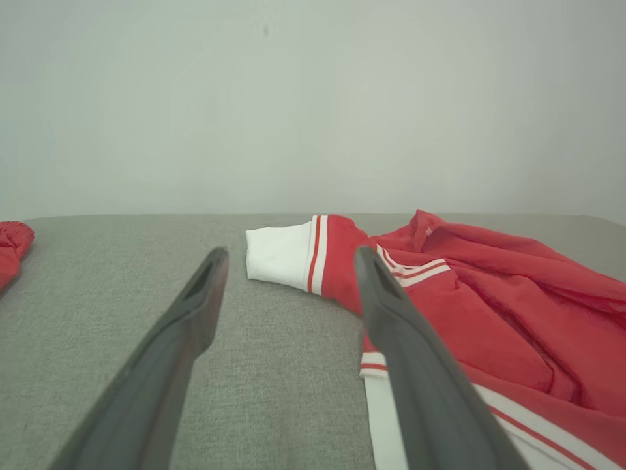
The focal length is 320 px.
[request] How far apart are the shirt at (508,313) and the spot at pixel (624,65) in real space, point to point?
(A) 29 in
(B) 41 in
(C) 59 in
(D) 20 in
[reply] (A) 29 in
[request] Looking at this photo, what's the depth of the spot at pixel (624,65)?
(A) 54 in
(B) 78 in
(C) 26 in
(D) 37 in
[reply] (C) 26 in
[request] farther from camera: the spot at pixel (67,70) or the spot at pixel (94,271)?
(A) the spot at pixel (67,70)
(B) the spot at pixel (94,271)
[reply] (A) the spot at pixel (67,70)
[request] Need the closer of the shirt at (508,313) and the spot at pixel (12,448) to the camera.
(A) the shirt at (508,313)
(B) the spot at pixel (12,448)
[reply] (B) the spot at pixel (12,448)
